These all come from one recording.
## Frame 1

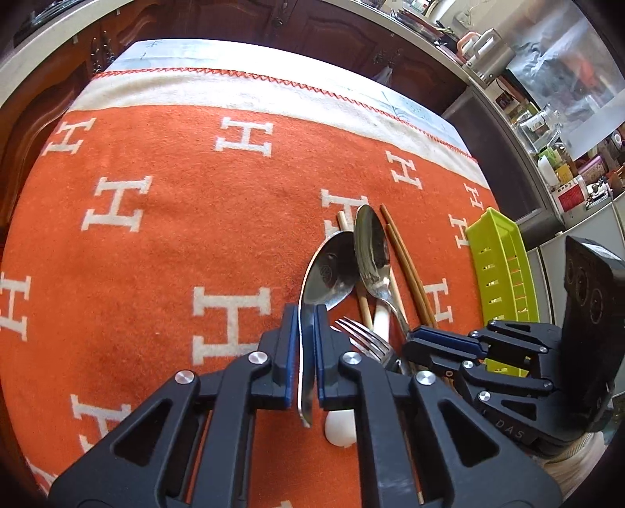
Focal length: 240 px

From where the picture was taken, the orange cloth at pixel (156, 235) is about 5.0 inches away.
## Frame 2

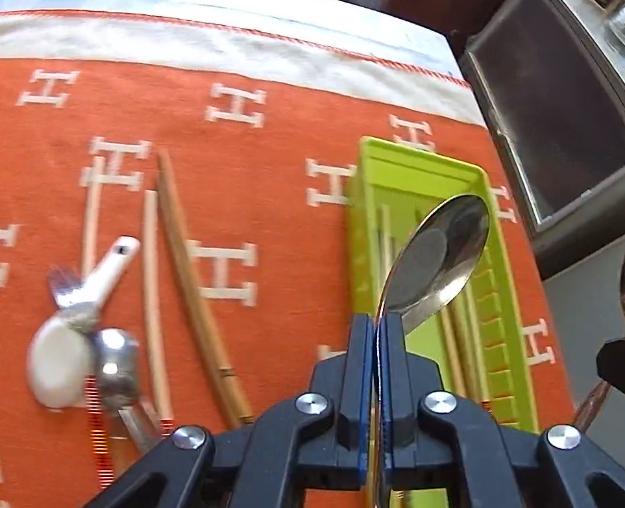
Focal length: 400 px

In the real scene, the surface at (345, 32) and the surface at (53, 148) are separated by 13.4 inches, point to point.
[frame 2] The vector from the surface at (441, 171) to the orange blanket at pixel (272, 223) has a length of 5.8 inches.
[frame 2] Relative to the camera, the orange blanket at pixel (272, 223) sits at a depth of 11.2 inches.
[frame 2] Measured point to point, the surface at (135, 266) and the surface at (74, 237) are 1.9 inches apart.
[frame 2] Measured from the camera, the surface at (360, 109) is 14.3 inches away.
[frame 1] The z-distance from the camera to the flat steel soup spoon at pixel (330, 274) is 5.7 inches.
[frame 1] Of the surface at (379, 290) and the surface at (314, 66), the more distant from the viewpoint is the surface at (314, 66).
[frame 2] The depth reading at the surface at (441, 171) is 12.4 inches.
